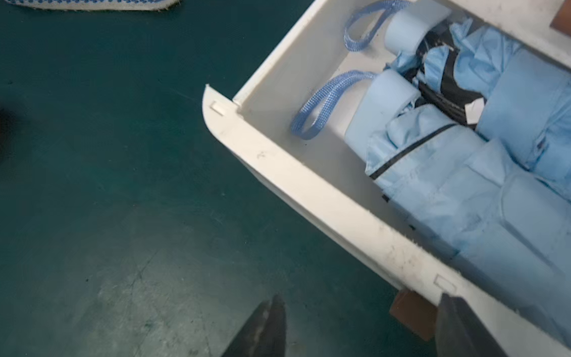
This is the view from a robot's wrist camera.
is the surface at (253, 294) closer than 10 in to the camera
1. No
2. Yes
2. Yes
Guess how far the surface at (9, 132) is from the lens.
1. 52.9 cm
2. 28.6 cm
2. 28.6 cm
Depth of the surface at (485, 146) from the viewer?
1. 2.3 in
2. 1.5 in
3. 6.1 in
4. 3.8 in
3. 6.1 in
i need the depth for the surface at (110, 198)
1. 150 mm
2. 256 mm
2. 256 mm
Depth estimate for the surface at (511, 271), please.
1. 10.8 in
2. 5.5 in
2. 5.5 in
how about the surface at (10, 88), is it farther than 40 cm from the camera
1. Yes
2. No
2. No
